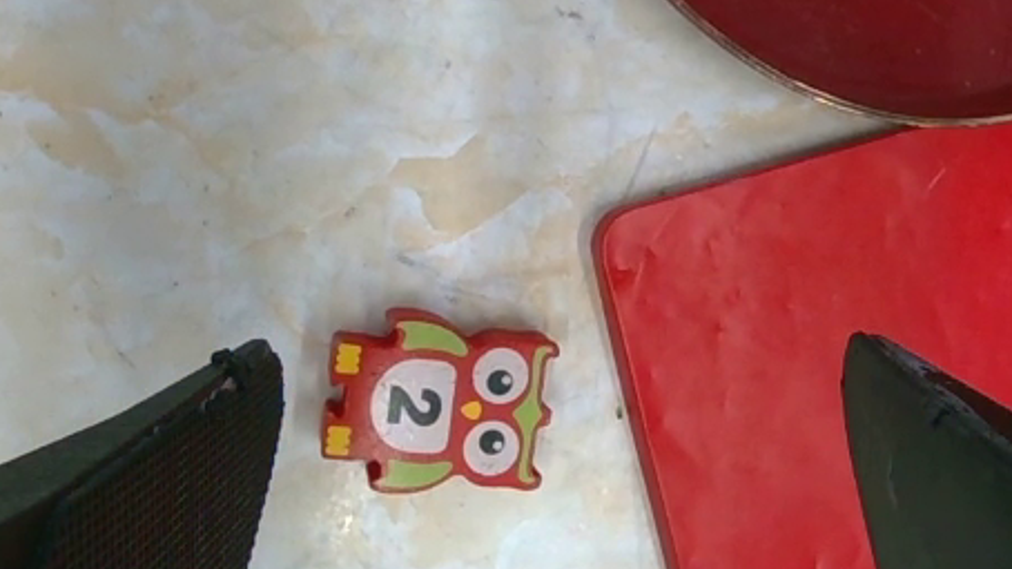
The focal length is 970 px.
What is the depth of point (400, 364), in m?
0.292
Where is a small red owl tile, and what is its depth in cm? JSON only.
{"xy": [438, 416], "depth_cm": 29.6}
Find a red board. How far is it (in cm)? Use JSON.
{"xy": [923, 237], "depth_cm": 34.6}
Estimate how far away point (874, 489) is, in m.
0.134
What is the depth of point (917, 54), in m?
0.343
